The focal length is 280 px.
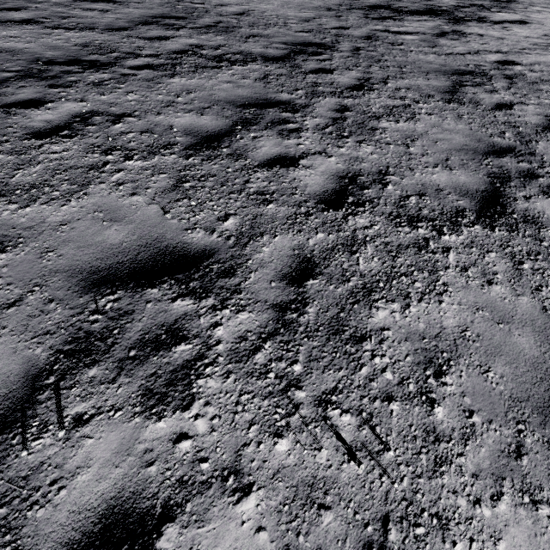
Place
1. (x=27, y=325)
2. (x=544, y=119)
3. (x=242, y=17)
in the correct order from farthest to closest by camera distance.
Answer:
(x=242, y=17) → (x=544, y=119) → (x=27, y=325)

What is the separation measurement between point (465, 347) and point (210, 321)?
226 cm

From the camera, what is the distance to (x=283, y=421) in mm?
1971

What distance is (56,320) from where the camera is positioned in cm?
226

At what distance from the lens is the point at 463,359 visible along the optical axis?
2.38m

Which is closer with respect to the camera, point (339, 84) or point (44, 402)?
point (44, 402)

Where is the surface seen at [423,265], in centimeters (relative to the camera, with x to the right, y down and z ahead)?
(162, -11, 300)

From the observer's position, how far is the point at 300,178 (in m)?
3.77

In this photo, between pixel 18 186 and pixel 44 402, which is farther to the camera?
pixel 18 186

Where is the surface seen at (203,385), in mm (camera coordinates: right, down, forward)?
(-539, 830, 2066)

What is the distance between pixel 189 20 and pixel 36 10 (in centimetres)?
389

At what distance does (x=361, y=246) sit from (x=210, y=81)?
15.9ft

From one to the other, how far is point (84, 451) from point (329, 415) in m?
1.65

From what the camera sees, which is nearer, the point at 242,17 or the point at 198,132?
the point at 198,132

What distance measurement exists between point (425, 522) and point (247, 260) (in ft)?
7.73

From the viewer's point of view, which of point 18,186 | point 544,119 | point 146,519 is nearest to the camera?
point 146,519

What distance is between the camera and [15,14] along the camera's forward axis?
6.93 m

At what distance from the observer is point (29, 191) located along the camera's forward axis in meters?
3.13

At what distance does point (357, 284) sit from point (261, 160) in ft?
7.69

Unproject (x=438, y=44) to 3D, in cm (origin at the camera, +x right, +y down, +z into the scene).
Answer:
(521, -734, 875)

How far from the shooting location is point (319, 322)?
246 cm

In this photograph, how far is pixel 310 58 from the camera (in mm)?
6902

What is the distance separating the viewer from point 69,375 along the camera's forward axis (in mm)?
2027
